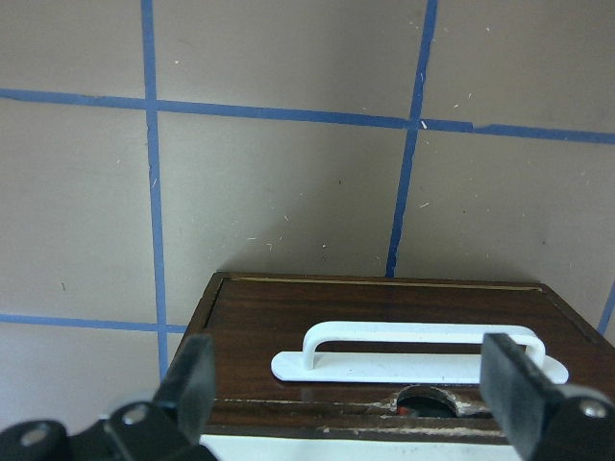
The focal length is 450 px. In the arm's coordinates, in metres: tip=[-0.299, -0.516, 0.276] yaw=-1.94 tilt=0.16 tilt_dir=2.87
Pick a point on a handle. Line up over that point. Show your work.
Handle: at (382, 331)
Going straight down, the gripper lands at: (328, 163)
Gap right in the picture ≈ 0.031 m
Gap up in the picture ≈ -0.077 m
Picture right, in the arm's axes = (cos(yaw), sin(yaw)) = (cos(-1.94), sin(-1.94)) = (-0.361, -0.933)
Picture up, in the arm's axes = (-sin(yaw), cos(yaw)) = (0.933, -0.361)
Move = gap right × picture right + gap up × picture up = 0.031 × (-0.361, -0.933) + (-0.077) × (0.933, -0.361) = (-0.083, -0.001) m
Goal = tip + move = (-0.299, -0.516) + (-0.083, -0.001) = (-0.382, -0.517) m
Distance to move = √((-0.083)² + (-0.001)²) = 0.083 m
Lined up to begin with (within 0.02 m)? 0.083 ≥ 0.02, so no
